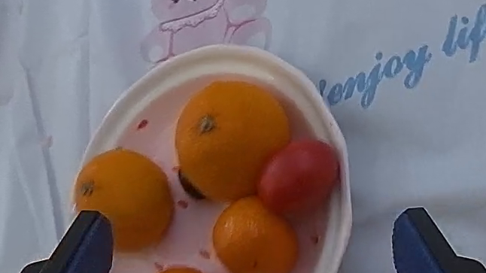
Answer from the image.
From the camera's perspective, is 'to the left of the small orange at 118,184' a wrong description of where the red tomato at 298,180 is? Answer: yes
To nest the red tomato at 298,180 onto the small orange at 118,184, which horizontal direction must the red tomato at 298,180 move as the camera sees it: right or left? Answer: left
